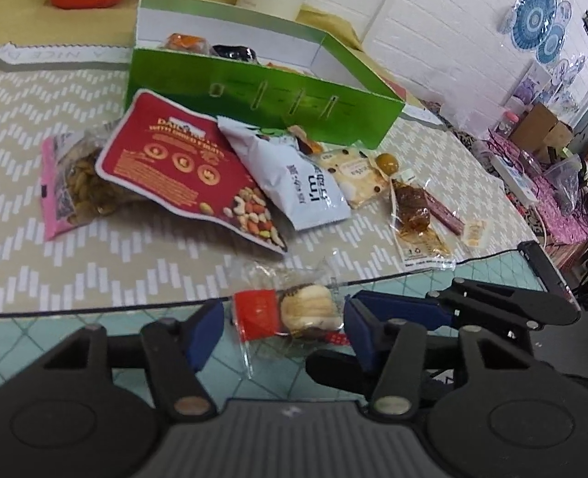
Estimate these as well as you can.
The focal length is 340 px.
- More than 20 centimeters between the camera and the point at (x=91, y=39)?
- Yes
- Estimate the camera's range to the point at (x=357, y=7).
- About 71.0 centimeters
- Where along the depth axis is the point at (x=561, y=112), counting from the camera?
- About 142.7 centimeters
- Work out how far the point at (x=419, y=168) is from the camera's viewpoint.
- About 40.5 centimeters
